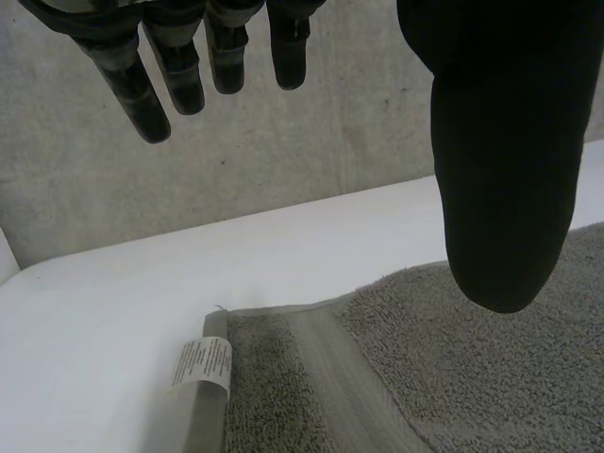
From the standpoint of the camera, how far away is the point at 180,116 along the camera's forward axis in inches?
23.21

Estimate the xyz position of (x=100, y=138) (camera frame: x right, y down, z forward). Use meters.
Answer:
(-0.316, -0.143, 0.575)

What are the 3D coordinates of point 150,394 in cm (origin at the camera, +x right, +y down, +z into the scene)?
(-10.7, 11.5, 25.7)

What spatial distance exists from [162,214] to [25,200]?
8.04 inches

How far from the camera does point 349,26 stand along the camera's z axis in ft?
2.011

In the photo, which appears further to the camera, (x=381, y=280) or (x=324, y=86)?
(x=324, y=86)

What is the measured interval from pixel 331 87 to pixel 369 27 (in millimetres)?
116

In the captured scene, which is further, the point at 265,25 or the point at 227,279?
the point at 265,25

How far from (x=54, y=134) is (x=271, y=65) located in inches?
13.84

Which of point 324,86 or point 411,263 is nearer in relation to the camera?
point 411,263

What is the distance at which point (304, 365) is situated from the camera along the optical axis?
0.252 m

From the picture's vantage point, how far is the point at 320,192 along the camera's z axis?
0.683 meters

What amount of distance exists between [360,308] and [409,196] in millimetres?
341

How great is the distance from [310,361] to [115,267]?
37.7 cm

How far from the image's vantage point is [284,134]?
0.639 m

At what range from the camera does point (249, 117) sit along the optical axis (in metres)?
0.617

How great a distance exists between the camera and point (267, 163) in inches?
25.44

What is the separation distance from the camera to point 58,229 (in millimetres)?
599

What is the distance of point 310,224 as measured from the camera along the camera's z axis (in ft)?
1.824

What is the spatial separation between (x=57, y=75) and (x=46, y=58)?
0.083 feet

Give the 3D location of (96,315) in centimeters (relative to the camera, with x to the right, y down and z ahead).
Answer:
(-21.7, 9.1, 38.8)
